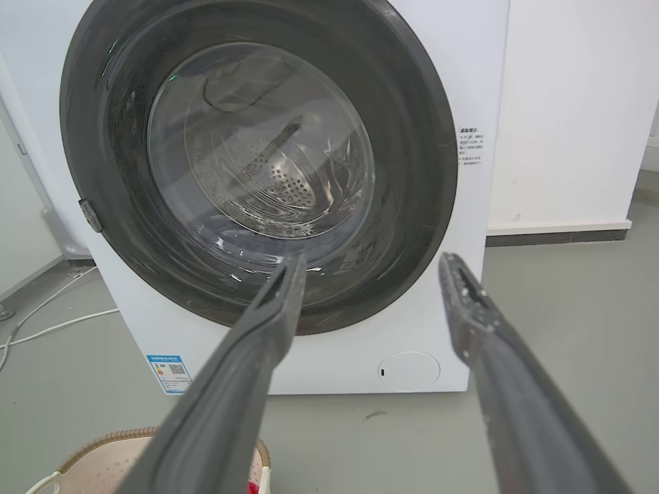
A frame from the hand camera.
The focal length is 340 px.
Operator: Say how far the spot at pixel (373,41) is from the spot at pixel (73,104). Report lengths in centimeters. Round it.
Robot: About 36 centimeters.
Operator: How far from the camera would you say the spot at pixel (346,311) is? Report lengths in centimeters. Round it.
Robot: It's 50 centimeters away.
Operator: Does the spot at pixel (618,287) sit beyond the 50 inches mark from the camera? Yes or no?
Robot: No
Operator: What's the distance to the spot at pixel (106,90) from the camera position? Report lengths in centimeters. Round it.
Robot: Looks like 41 centimeters.
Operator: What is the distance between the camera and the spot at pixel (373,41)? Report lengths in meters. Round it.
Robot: Roughly 0.33 meters from the viewpoint.
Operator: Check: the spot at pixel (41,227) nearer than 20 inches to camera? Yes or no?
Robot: No
